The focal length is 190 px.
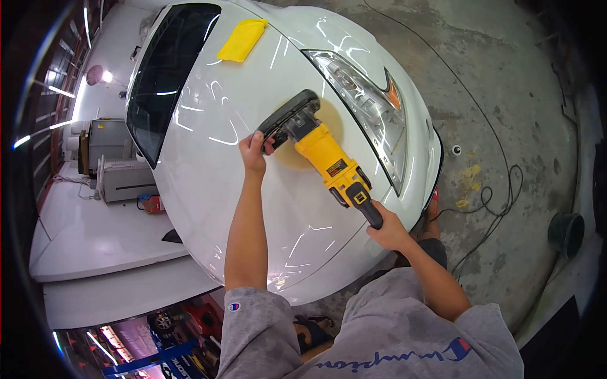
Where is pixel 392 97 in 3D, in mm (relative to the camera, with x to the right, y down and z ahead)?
(257, -292, 535)

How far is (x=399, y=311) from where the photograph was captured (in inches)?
12.59

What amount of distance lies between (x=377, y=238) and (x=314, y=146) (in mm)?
254

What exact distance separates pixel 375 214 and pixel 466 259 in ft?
3.60

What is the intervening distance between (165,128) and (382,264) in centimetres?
177.4

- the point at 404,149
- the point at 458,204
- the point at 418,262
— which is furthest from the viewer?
the point at 458,204

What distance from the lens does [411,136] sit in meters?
0.60

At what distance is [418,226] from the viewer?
1.03 metres

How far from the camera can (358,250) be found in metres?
0.74

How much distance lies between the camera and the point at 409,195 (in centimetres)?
66.3

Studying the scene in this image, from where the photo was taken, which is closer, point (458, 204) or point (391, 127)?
point (391, 127)

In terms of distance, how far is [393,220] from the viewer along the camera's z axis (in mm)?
426

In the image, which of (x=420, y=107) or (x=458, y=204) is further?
(x=458, y=204)

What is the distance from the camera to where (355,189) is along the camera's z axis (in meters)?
0.42

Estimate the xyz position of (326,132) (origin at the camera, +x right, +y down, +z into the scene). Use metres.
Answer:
(0.032, -0.125, 0.419)

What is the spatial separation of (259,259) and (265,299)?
0.248 feet

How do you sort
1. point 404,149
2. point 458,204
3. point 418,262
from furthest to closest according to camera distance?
point 458,204
point 404,149
point 418,262

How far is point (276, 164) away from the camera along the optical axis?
0.59 meters

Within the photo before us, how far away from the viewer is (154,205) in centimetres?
235.0

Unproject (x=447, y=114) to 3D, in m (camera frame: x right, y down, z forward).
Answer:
(0.908, -0.500, 1.008)

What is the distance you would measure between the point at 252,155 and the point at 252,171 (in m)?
0.04

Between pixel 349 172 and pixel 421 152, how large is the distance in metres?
0.40
